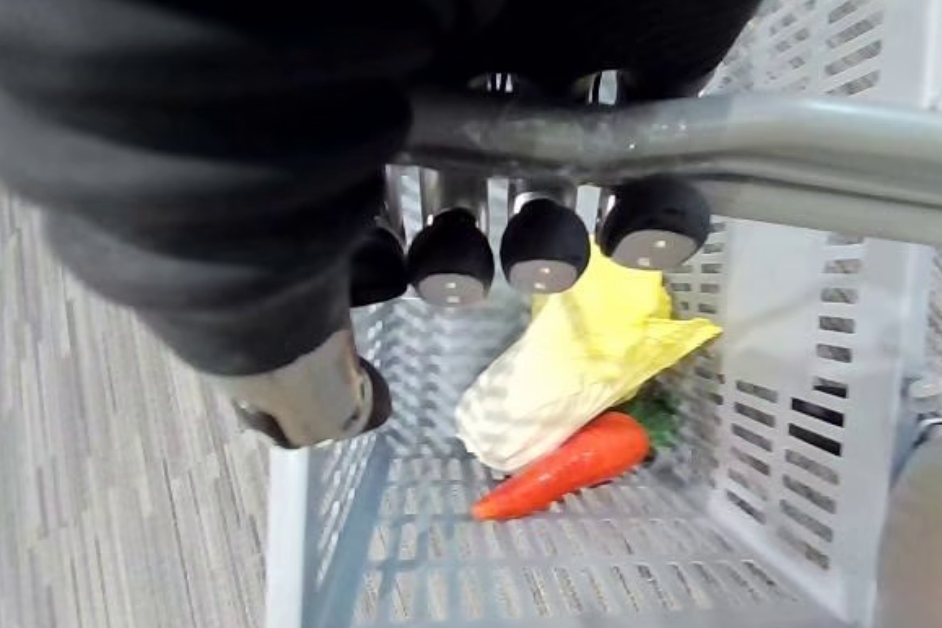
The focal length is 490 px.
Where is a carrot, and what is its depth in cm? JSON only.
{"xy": [609, 446], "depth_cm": 29.6}
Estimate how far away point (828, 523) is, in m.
0.224
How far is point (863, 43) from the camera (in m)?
0.218
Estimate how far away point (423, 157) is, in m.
0.087
